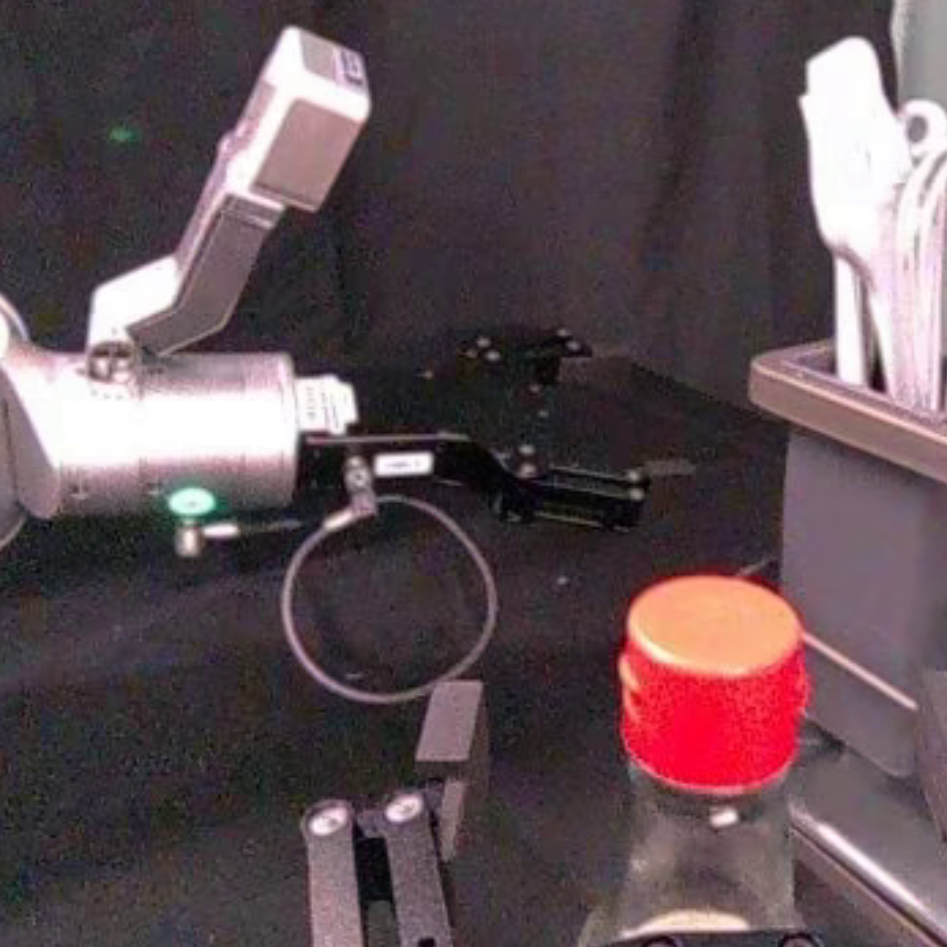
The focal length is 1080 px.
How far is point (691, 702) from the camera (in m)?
0.166
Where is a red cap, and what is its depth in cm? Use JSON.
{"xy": [713, 683], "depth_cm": 16.5}
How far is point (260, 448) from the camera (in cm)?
37.4
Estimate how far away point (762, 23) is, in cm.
91.5
